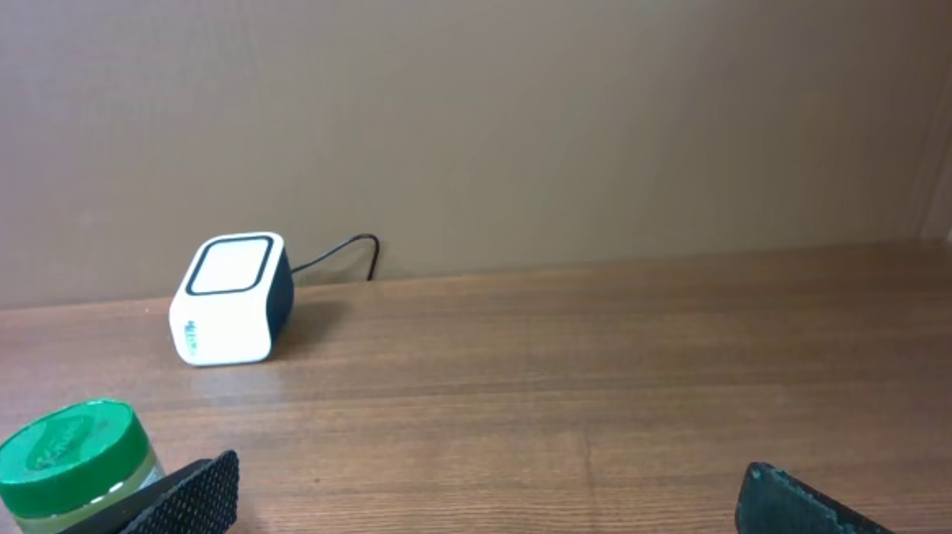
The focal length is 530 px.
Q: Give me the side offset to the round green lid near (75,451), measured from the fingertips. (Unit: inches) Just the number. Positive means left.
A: 8.1
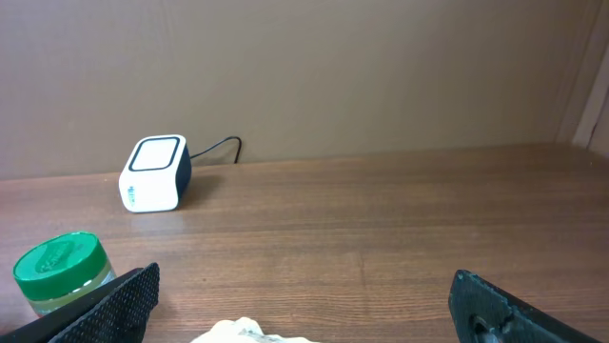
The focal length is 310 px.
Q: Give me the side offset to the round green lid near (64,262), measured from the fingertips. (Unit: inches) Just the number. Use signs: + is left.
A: 8.1
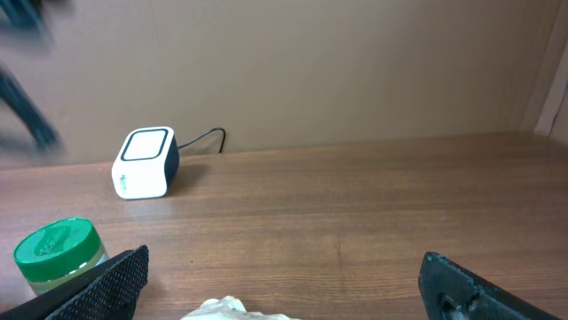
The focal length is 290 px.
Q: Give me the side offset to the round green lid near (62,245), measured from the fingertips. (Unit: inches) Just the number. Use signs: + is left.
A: 8.1
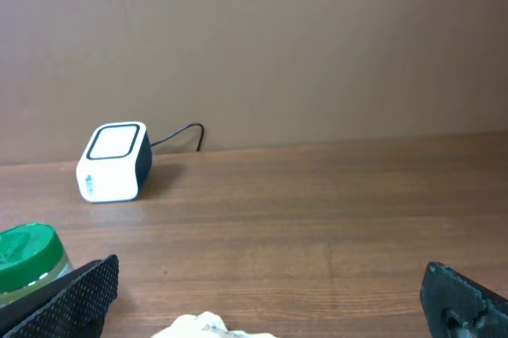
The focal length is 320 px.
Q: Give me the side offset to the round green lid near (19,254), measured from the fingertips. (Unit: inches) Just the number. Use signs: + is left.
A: 8.1
